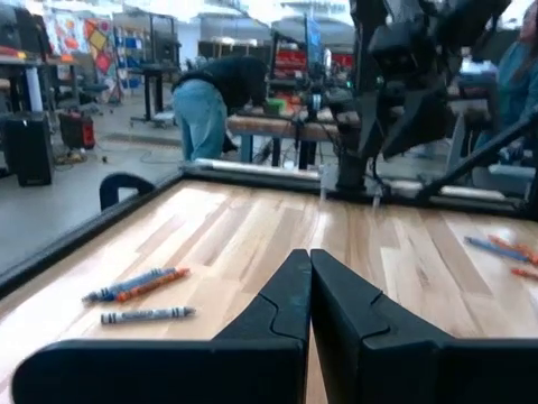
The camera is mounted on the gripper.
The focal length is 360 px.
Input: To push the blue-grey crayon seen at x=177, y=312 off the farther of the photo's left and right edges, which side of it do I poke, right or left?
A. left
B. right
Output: A
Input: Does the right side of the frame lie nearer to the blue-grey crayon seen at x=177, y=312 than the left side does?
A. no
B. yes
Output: A
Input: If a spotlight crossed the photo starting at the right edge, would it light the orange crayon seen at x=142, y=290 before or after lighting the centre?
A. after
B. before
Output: A
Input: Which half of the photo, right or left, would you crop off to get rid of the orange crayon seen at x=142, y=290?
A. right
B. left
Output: B
